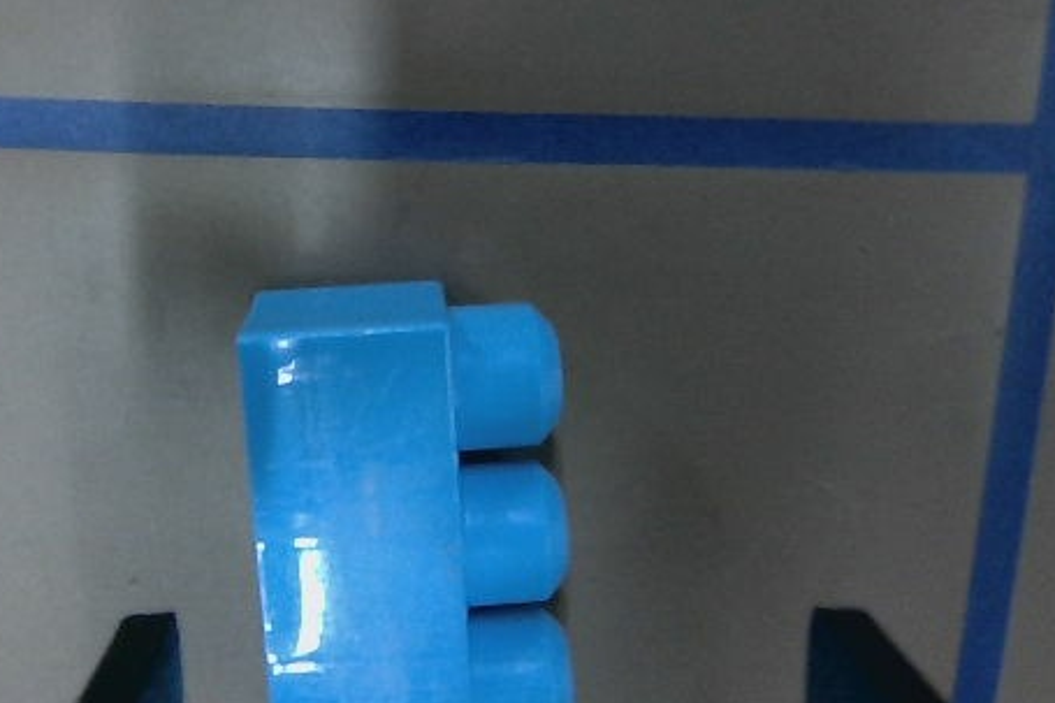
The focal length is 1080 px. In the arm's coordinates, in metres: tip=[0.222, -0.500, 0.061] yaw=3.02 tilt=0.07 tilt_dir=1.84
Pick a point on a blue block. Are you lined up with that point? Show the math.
Blue block: pixel (397, 551)
Going straight down, the gripper lands at: (480, 522)
Offset right in the image ≈ -0.016 m
Offset up in the image ≈ -0.003 m
Image right, in the arm's axes = (cos(yaw), sin(yaw)) = (cos(3.02), sin(3.02)) = (-0.993, 0.121)
Image up, in the arm's axes = (-sin(yaw), cos(yaw)) = (-0.121, -0.993)
Move = offset right * image right + offset up * image up = -0.016 * (-0.993, 0.121) + (-0.003) * (-0.121, -0.993) = (0.016, 0.001) m
Target = tip + move = (0.222, -0.500) + (0.016, 0.001) = (0.238, -0.499) m
Length of the move = sqrt(0.016^2 + 0.001^2) = 0.016 m
Lined up (within 0.02 m)? 0.016 < 0.02, so yes
